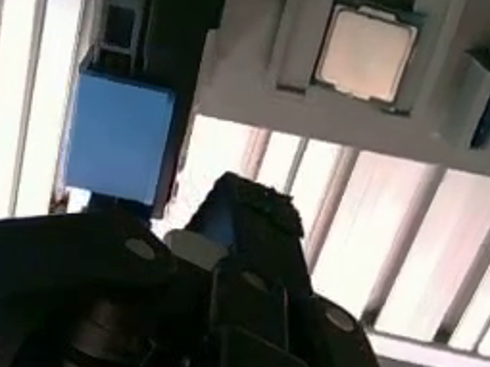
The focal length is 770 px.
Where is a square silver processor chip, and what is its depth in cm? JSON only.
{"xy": [366, 52], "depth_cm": 29.3}
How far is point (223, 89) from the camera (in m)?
0.311
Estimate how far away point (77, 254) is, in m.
0.104
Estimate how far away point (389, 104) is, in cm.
30.3
